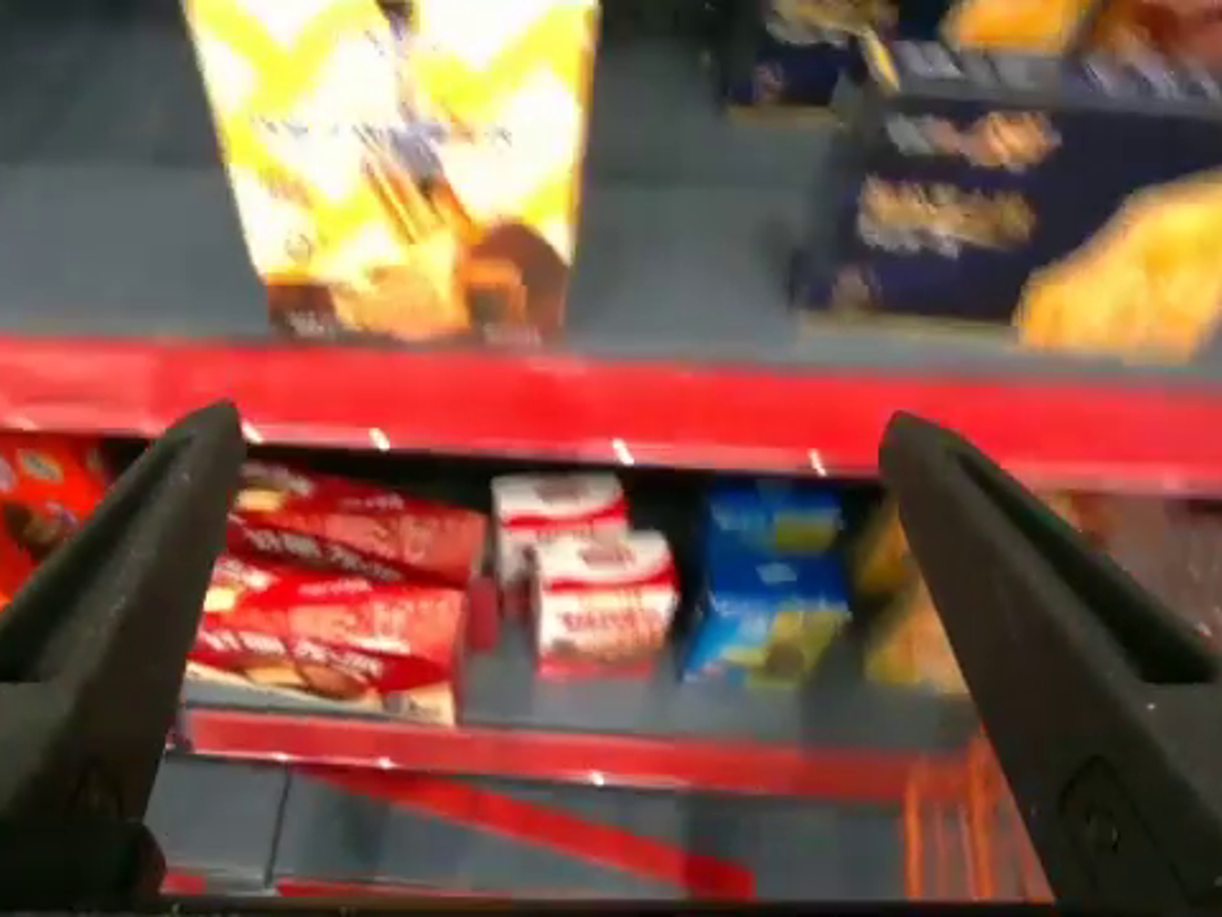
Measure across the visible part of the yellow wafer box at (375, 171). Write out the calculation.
Real span ≈ 11.3 cm
Endpoints: (227, 171), (581, 171)
Apparent span = 581 - 227 = 354 px
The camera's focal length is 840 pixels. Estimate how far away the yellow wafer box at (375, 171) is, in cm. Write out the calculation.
Distance = focal length × real span / apparent span = 840 × 11.3 / 354 = 26.8 cm
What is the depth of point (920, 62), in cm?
27.5
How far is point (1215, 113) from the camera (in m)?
0.271
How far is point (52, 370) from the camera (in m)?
0.339
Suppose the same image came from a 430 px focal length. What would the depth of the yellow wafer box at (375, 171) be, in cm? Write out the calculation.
Distance = focal length × real span / apparent span = 430 × 11.3 / 354 = 13.7 cm
